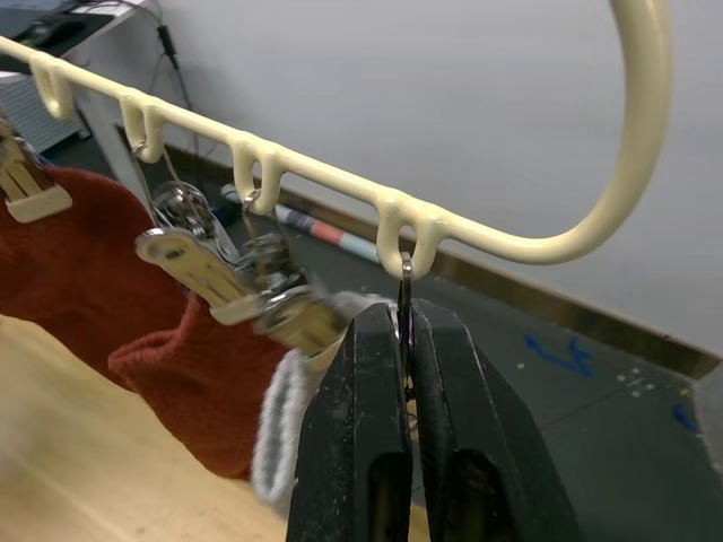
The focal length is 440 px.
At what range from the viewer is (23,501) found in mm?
291

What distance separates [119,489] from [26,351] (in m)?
0.154

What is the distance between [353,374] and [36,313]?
0.683ft

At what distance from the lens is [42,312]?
21.0 centimetres

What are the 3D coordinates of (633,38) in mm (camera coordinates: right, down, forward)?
(42, -36, 68)

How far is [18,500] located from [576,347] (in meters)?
1.107

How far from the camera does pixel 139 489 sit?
0.972ft

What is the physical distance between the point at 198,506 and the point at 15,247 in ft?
0.654

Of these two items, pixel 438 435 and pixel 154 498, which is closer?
pixel 438 435

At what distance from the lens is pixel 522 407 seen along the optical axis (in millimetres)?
68

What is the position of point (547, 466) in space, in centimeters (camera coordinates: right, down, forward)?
(2.6, 2.8, 6.1)

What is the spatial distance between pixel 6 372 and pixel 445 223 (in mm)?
407

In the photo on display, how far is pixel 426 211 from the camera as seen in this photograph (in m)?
0.098

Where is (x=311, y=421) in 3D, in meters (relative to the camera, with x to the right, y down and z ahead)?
(-0.008, 0.024, 0.067)

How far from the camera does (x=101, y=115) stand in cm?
99.5

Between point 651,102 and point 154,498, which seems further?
point 154,498

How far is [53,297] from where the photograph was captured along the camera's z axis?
0.208 metres

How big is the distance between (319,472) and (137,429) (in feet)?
1.051

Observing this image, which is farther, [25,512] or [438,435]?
[25,512]

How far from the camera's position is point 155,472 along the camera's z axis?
0.303 m

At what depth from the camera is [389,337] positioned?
80 millimetres
